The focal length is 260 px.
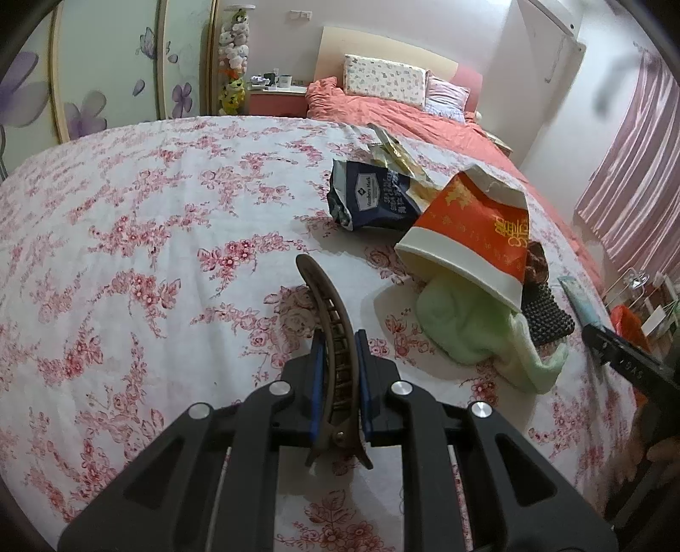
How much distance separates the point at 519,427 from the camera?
0.111 metres

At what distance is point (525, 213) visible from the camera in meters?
0.139

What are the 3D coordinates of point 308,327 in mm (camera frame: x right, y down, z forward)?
(-16, 26, 132)

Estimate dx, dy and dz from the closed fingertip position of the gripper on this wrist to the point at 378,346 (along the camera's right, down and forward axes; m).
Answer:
(0.021, 0.001, 0.002)

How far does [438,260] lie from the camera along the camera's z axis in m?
0.127

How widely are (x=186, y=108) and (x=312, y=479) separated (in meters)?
1.957

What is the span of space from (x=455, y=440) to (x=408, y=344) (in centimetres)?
7.7

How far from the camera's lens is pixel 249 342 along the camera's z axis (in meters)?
0.120

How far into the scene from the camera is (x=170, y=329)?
0.371 ft

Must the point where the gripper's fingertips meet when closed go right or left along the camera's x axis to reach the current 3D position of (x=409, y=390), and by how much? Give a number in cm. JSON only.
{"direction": "right", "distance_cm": 2.2}

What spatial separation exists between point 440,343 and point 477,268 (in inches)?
1.83

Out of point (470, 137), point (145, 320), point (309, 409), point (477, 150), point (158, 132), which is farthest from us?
point (470, 137)

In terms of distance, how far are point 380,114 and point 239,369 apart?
1.583 m

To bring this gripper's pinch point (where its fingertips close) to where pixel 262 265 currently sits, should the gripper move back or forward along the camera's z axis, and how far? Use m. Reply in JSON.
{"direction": "forward", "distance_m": 0.021}

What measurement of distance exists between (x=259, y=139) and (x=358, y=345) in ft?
0.862

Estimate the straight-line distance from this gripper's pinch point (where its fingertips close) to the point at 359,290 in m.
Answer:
0.037

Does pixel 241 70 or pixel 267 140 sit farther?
pixel 241 70

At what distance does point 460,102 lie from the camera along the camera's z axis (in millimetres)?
1660

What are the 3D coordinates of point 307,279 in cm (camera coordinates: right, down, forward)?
(-1.6, 0.1, 13.2)

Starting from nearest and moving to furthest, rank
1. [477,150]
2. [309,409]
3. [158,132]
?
[309,409] < [158,132] < [477,150]

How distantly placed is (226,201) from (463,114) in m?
2.311

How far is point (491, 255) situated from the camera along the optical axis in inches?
5.13

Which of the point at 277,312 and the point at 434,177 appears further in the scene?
the point at 434,177

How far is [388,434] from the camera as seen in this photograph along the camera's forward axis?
62 millimetres

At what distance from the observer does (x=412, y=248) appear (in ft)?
0.451

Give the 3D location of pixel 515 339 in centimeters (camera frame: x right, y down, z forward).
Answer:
(9.6, 3.4, 11.6)
